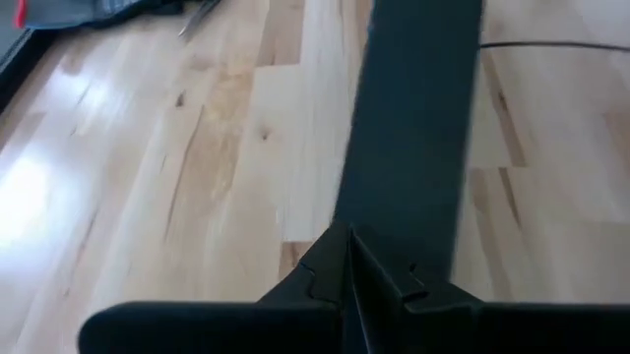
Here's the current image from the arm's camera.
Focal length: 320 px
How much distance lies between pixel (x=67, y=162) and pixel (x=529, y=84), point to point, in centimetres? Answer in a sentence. A straight line from pixel (x=67, y=162) to pixel (x=529, y=84) would be 41.5 centimetres long.
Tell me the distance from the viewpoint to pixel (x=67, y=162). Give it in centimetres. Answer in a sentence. In this image, the depth of pixel (x=67, y=162) is roughly 29.1 centimetres.
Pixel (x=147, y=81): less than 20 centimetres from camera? no
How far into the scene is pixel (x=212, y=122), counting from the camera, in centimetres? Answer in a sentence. From the lens, pixel (x=212, y=122) is about 29.2 centimetres away.
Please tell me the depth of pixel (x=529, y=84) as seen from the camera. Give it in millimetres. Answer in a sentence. The distance from the camera to pixel (x=529, y=84) is 265 millimetres.
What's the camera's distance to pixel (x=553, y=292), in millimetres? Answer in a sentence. Relative to the camera, pixel (x=553, y=292) sits at a depth of 185 millimetres.
